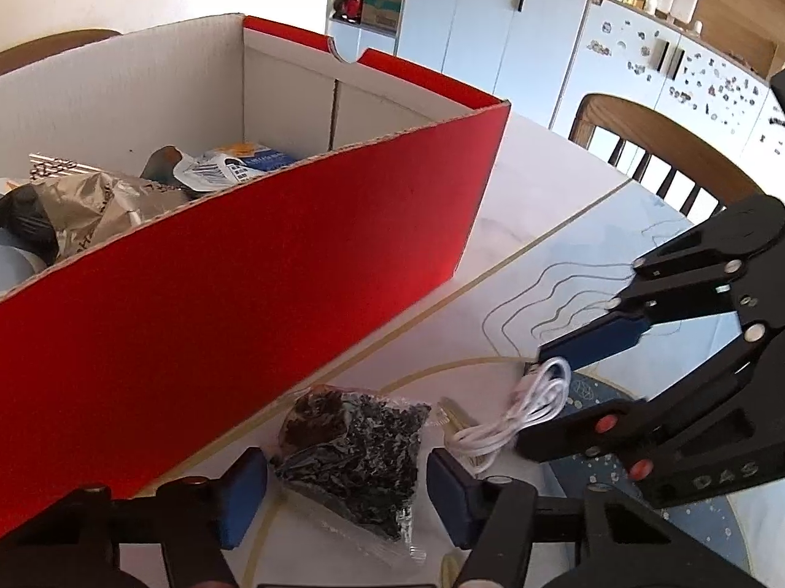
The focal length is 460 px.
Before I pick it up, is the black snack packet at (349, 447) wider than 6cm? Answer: no
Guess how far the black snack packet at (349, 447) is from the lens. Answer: around 14.3cm
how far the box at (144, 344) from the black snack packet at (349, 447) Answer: around 7.1cm
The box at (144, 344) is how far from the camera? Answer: around 10.8cm
